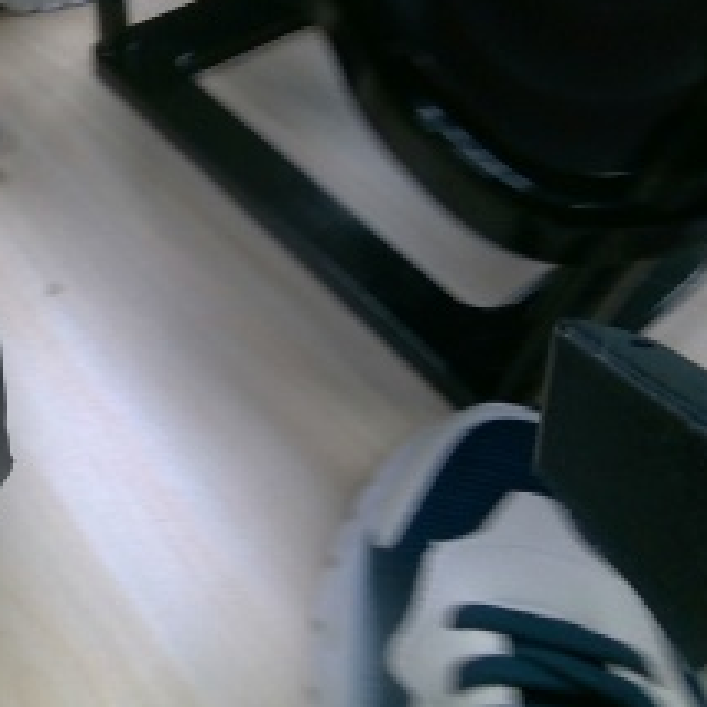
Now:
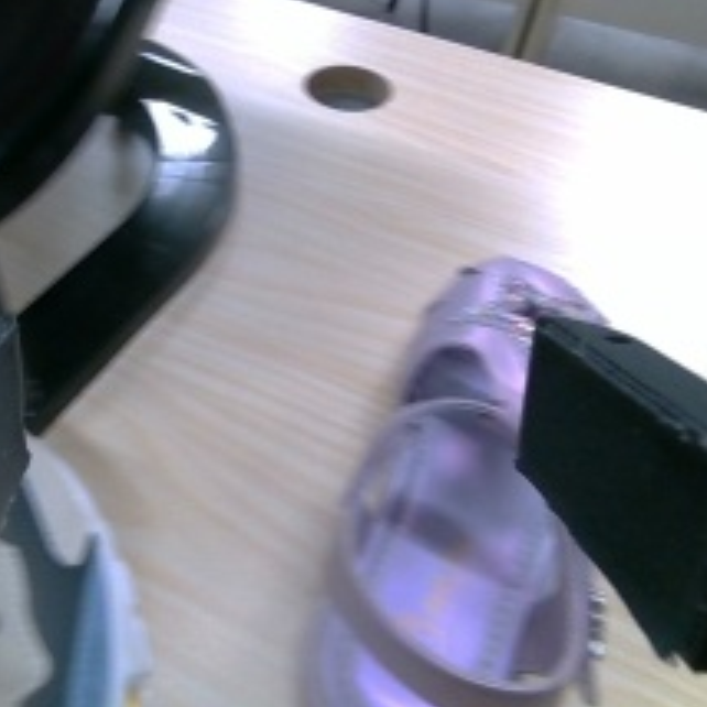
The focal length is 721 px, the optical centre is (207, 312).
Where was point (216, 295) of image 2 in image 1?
[706, 330]
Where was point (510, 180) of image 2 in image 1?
out of view
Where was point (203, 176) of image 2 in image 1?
hidden
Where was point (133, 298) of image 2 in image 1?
[629, 314]
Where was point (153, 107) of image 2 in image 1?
hidden
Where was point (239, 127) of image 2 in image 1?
out of view
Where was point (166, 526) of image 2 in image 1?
hidden
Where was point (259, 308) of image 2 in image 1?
out of view
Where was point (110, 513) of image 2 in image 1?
hidden
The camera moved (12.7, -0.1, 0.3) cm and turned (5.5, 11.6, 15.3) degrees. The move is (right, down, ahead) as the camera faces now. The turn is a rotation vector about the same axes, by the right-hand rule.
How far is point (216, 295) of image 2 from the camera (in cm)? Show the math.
In image 1: (706, 330)
Lens distortion: small
Corrected for the turn = (706, 330) rotated by (-5.5, -11.6, -15.3) degrees = (513, 293)
Parallax in x = 513 - 216 = 297 px
Pixels from centre = 513 - 207 = 306 px
Depth = (focal length · move right - pixels from centre · move ahead) / parallax = (721 · 12.7 - 306 · 0.3) / 297 = (9156.7 - 91.8) / 297 = 9064.9 / 297 = 30.5 cm
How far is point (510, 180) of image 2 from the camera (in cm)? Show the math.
In image 1: out of view, so can't triangulate
Depth by eye ≈ 35.3 cm
